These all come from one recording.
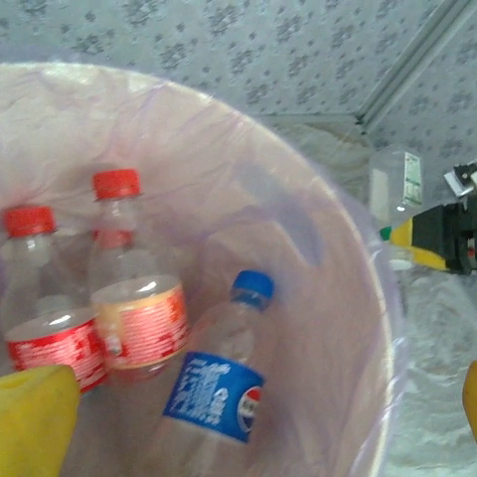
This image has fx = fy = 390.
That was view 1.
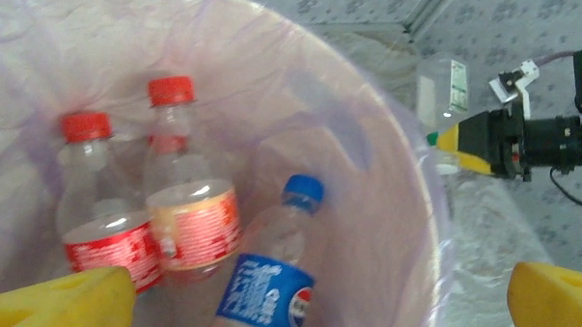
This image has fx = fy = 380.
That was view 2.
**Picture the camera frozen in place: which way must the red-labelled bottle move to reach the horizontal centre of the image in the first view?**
Right

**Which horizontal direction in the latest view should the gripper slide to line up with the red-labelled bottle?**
Left

